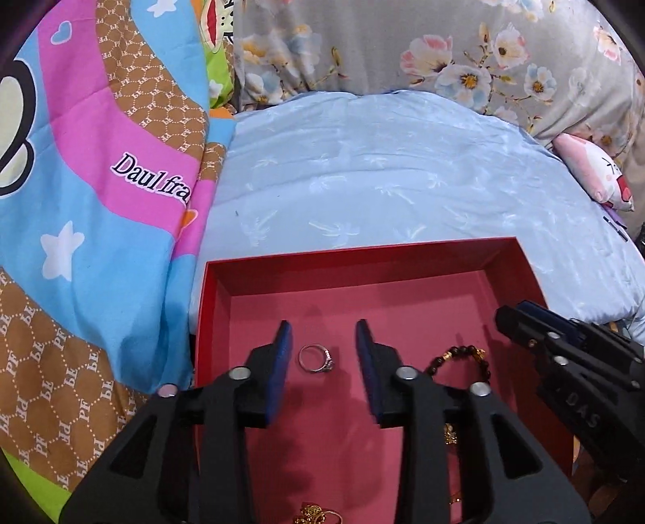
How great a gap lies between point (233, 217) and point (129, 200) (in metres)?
0.125

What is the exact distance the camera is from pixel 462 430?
54 mm

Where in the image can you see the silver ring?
(317, 359)

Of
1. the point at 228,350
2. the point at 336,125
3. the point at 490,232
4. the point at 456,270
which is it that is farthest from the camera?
the point at 336,125

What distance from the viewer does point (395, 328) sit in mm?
173

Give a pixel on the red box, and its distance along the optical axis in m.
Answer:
[210,306], 0.143 m

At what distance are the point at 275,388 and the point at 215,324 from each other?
0.284 ft

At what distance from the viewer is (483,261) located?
18.7cm

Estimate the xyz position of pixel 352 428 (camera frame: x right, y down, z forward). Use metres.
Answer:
(0.019, 0.109, 0.136)

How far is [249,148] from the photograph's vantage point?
40.0 centimetres

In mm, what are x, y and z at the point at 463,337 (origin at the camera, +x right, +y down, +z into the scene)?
(111, 60, 167)

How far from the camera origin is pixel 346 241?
23.9 centimetres

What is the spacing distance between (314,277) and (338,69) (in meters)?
0.809

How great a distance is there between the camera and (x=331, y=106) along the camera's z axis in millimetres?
609

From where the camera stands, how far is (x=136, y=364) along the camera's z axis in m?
0.135

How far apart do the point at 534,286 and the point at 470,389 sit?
14.3cm

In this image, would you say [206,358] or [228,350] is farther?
[228,350]

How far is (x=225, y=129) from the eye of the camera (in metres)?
0.408

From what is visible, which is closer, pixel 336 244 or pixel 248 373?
pixel 248 373
